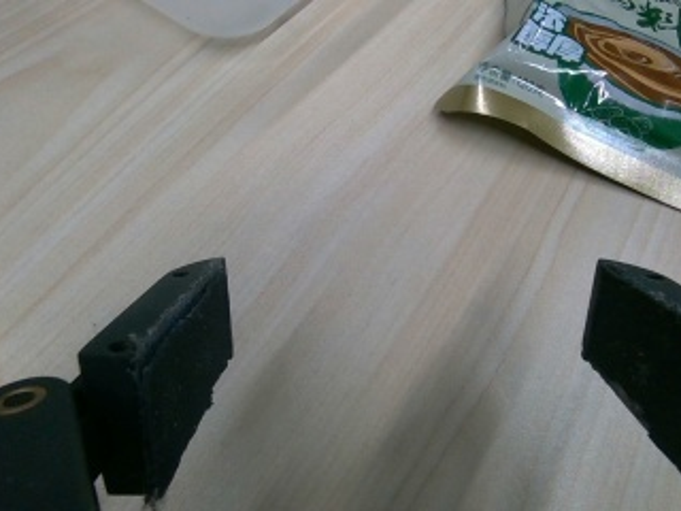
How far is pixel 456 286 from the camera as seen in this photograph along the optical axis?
0.135m

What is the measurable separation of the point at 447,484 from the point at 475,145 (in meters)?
0.107

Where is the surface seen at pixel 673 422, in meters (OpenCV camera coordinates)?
(0.054, 0.027, 0.071)

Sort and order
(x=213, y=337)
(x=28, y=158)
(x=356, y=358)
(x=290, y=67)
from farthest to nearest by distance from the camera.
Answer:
(x=290, y=67)
(x=28, y=158)
(x=356, y=358)
(x=213, y=337)

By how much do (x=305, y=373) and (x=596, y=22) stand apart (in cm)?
16.2

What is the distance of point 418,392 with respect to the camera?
12.2cm

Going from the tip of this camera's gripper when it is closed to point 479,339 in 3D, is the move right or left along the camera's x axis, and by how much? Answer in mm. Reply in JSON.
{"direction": "right", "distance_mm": 23}

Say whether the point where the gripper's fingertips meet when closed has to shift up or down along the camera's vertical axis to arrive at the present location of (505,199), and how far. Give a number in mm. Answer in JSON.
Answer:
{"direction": "up", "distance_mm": 26}

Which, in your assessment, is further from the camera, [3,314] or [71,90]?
[71,90]

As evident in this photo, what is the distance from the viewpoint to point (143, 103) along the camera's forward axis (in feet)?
0.521

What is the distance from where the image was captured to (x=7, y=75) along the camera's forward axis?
16.1 cm

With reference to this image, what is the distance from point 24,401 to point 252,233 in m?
0.082

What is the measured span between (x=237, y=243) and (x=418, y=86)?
8.8 cm

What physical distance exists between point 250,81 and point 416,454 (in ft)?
0.434

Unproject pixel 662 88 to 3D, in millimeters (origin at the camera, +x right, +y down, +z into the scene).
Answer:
(111, -57, 151)

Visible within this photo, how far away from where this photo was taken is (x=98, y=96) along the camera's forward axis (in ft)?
0.522

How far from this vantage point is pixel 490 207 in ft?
0.482

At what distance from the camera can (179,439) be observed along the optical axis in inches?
2.95

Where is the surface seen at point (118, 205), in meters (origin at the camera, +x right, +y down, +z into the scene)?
(-0.066, -0.015, 0.143)

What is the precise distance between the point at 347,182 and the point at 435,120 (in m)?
0.041

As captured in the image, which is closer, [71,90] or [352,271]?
[352,271]

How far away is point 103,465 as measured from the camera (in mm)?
68

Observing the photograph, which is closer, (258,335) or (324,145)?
(258,335)

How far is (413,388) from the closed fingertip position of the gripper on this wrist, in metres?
0.030

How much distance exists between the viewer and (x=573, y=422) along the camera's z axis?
0.120 metres

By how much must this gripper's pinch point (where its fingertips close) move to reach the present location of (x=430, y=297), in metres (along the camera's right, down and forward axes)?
(0.010, 0.005, 0.021)

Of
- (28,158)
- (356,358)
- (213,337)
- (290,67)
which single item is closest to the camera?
(213,337)
